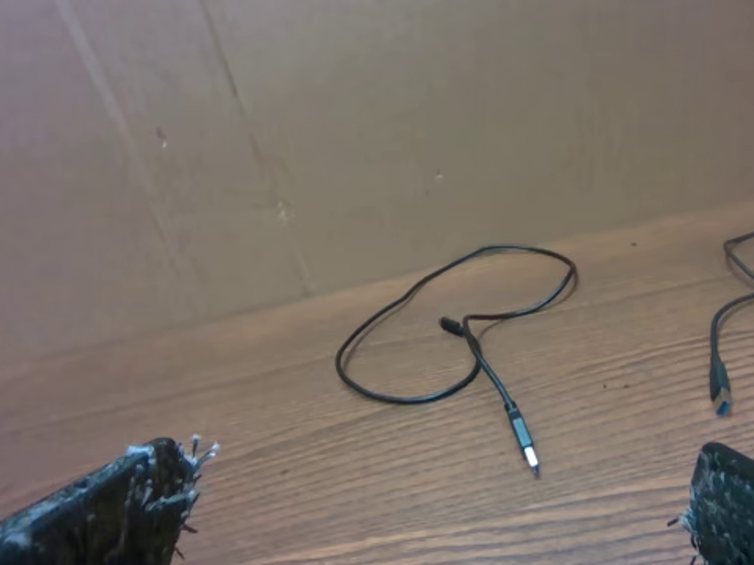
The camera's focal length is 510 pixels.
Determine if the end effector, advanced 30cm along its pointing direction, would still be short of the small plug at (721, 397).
No.

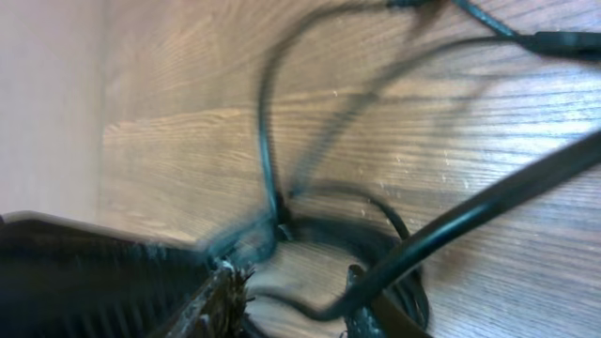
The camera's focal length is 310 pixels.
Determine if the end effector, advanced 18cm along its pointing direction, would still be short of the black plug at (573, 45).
No.

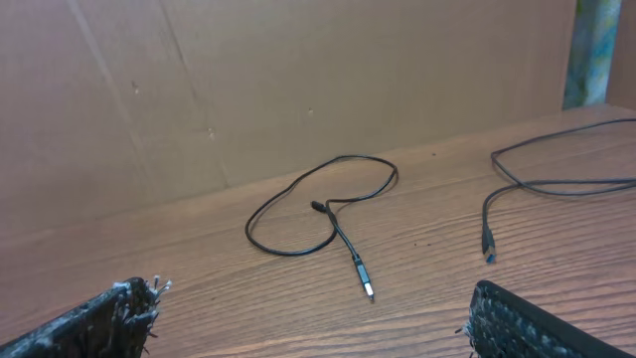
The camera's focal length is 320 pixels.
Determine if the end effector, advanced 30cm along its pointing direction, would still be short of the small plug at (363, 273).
No.

